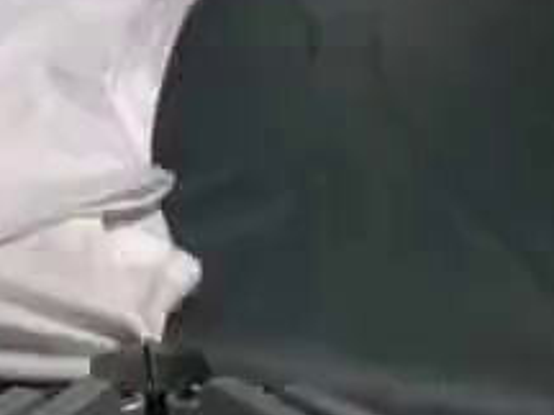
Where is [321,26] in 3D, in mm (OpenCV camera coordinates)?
(19, -84, 395)

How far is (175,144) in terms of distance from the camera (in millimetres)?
323

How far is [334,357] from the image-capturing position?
0.27 meters

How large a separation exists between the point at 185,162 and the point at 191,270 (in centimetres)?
6.3

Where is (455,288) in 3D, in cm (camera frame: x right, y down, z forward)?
(5.8, 2.7, 30.4)

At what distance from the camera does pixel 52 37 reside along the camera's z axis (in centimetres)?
33.9

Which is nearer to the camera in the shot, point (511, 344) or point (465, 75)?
point (511, 344)

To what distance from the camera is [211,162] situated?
0.32 m

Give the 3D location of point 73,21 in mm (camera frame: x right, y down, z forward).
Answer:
(-88, -81, 351)

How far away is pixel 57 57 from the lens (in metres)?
0.33

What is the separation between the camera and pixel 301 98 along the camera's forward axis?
35.7 cm

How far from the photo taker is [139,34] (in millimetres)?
354

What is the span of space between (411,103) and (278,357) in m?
0.14

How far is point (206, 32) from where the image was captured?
0.38m

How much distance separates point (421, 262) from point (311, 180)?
5.0cm

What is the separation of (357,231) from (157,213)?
0.07 metres

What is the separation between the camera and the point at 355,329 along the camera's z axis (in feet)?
0.93

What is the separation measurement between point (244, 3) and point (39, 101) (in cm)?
13.7

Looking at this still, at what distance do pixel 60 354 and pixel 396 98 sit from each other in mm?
200

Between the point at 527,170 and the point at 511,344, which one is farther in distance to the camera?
the point at 527,170
